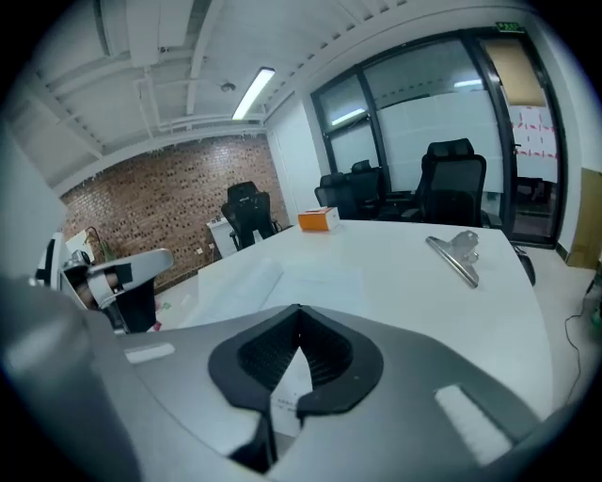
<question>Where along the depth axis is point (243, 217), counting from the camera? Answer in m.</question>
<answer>1.314 m</answer>
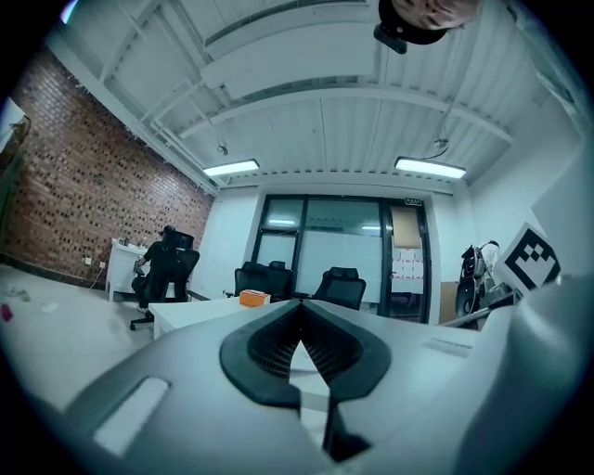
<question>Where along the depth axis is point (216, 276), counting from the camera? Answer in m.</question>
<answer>2.544 m</answer>
